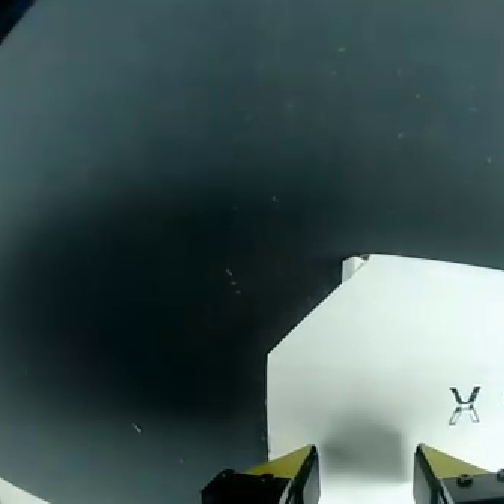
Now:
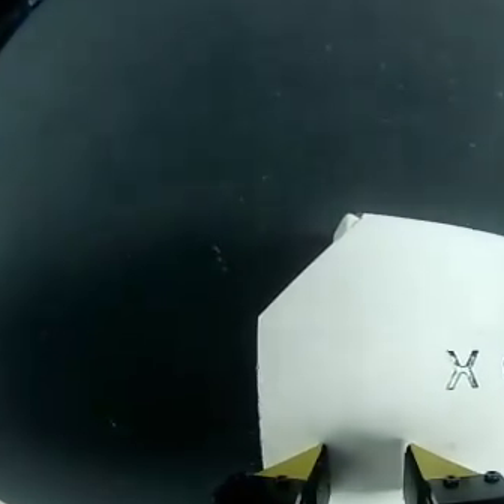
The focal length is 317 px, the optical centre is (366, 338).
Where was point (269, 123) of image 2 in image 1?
[279, 140]
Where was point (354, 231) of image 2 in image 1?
[361, 273]
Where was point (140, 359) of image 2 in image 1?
[161, 373]
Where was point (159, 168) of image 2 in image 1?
[169, 188]
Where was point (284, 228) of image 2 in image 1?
[295, 253]
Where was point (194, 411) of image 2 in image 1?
[213, 420]
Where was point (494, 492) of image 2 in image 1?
on the gripper
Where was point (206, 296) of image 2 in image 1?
[221, 317]
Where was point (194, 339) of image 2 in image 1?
[211, 357]
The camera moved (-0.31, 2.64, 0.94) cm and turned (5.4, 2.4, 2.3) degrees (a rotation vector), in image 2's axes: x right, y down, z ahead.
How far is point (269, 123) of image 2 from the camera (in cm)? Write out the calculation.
Match in image 1: (279, 140)
Lens distortion: too large to triangulate
Estimated depth ≈ 13.4 cm
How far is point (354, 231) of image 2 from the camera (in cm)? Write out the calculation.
Match in image 1: (361, 273)
Lens distortion: small
With the camera's turn undone = (361, 273) rotated by (-5.4, -2.4, -2.3) degrees = (346, 304)
Shift in y = 304 - 231 = 73 px
Pixels from centre = 304 - 338 = -34 px
Depth = (focal length · move down - pixels from centre · move ahead) / shift = (317 · 2.64 - (-34) · 0.94) / 73 = (836.88 - (-31.96)) / 73 = 868.84 / 73 = 11.9 cm
